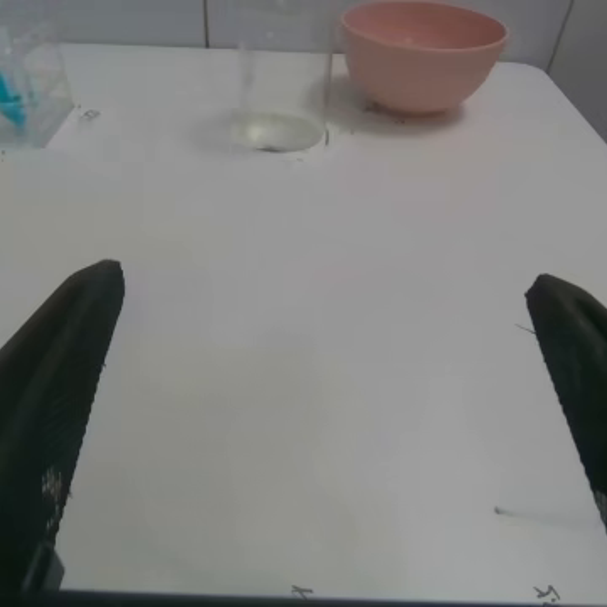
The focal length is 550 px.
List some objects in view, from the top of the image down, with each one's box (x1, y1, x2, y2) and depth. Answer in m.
1. pink bowl: [342, 0, 508, 115]; 0.442 m
2. clear glass beaker: [231, 0, 336, 152]; 0.636 m

